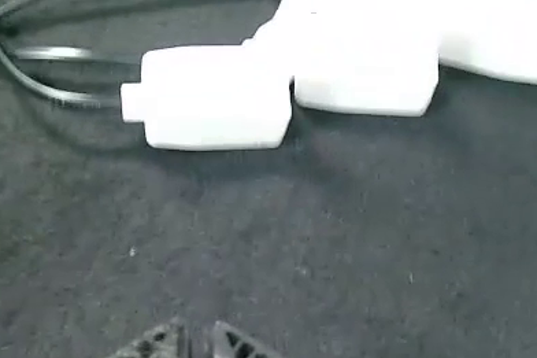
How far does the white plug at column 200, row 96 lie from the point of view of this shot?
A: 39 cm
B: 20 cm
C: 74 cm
B
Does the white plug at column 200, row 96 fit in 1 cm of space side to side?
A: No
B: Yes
A
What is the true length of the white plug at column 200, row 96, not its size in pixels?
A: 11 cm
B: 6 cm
B
